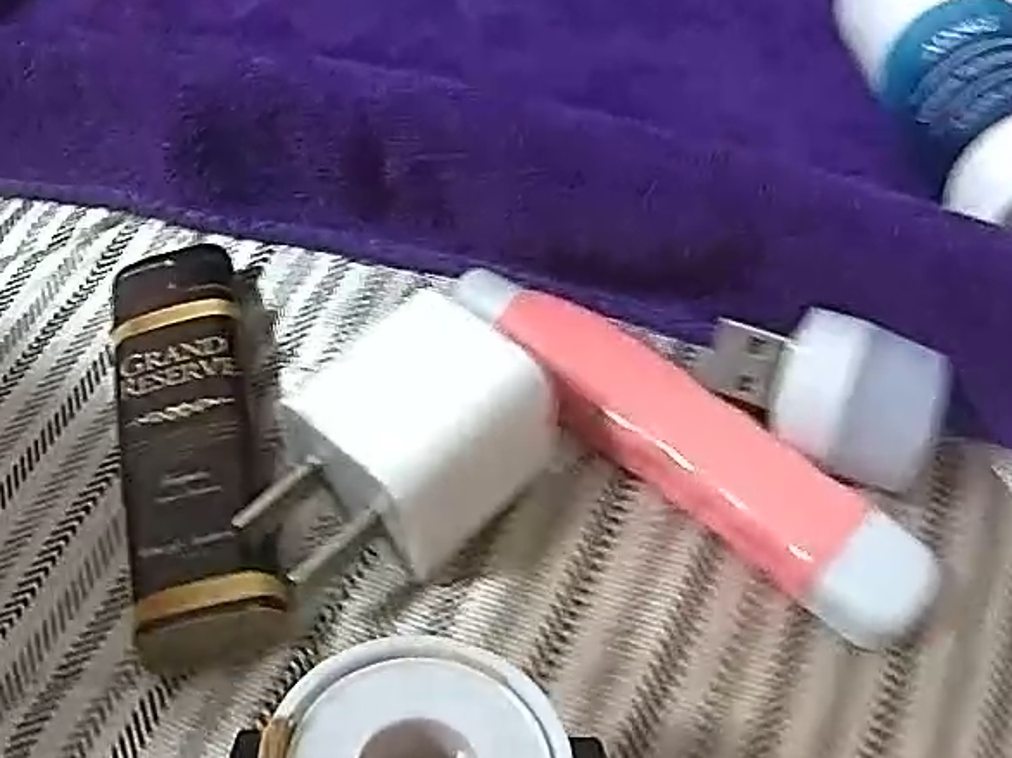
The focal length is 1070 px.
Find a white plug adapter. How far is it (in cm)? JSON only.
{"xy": [417, 446], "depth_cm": 13.6}
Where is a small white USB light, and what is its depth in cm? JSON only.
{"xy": [848, 385], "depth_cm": 13.8}
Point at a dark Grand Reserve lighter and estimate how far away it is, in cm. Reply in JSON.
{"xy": [192, 463], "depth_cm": 15.7}
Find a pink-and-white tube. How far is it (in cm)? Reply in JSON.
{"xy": [710, 463], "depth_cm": 14.4}
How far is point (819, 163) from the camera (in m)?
0.186
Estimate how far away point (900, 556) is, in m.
0.133
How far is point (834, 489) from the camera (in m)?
0.139
